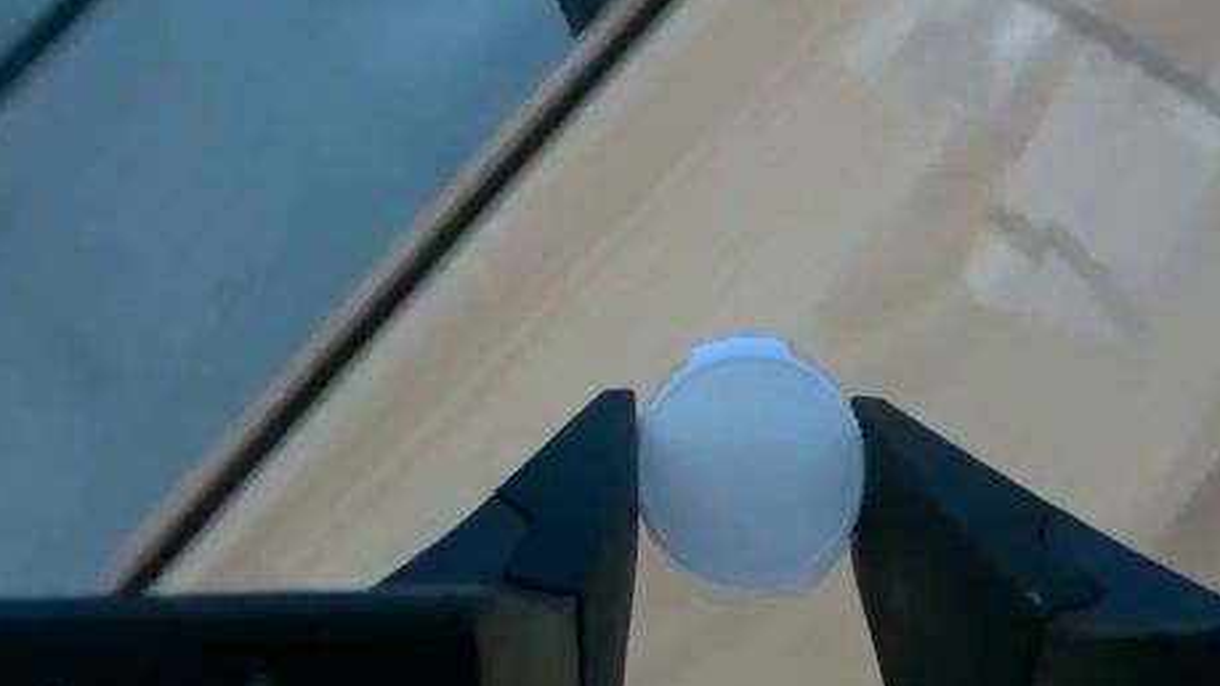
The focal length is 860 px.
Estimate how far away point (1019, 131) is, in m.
0.242
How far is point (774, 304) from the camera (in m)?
0.239
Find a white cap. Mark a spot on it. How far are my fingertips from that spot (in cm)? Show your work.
Where the fingertips would meet: at (756, 442), depth ≈ 11.0 cm
White cap: at (750, 429), depth ≈ 9.4 cm
Forward = object depth - fingertip depth = 9.4 - 11.0 = -1.6 cm
Right of the fingertips ≈ -0.2 cm
Down from the fingertips ≈ -0.4 cm
Total distance = √(forward² + right² + down²) = √((-1.6)² + (-0.2)² + (-0.4)²) = 1.7 cm
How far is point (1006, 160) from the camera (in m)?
0.241
